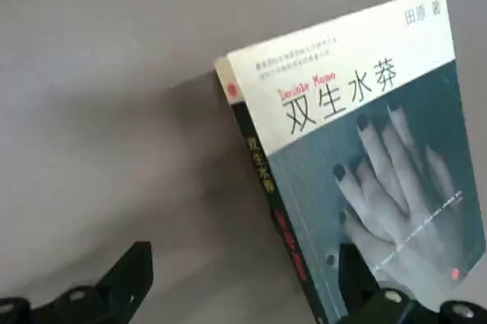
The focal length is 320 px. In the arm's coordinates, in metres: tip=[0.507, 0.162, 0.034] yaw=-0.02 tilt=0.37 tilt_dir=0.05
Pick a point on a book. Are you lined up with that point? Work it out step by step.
Book: at (346, 102)
Going straight down, the gripper lands at: (230, 225)
Offset right in the image ≈ 0.060 m
Offset up in the image ≈ 0.071 m
Image right, in the arm's axes = (cos(yaw), sin(yaw)) = (cos(-0.02), sin(-0.02)) = (1.000, -0.020)
Image up, in the arm's axes = (-sin(yaw), cos(yaw)) = (0.020, 1.000)
Move = offset right · image right + offset up · image up = 0.060 · (1.000, -0.020) + 0.071 · (0.020, 1.000) = (0.061, 0.070) m
Goal = tip + move = (0.507, 0.162) + (0.061, 0.070) = (0.568, 0.232) m
Length of the move = √(0.061² + 0.070²) = 0.093 m
Lined up (within 0.02 m)? 0.093 ≥ 0.02, so no
